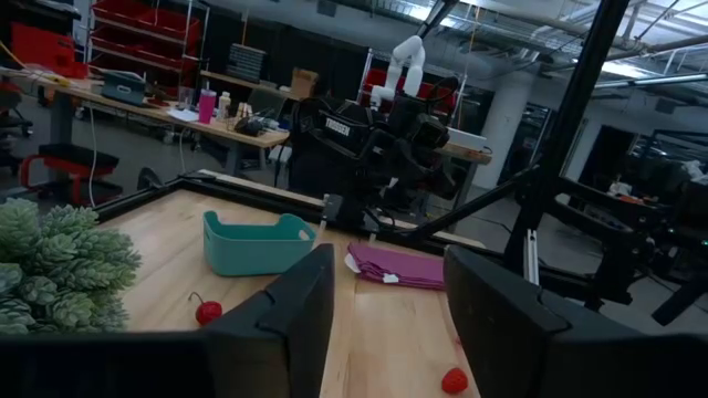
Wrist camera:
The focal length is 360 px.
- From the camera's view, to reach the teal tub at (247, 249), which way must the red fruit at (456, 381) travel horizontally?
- Left
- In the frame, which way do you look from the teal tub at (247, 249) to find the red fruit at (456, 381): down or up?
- Down
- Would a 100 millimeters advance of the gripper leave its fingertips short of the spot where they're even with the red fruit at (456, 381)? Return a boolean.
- True
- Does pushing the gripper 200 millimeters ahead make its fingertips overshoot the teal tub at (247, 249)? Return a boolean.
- False
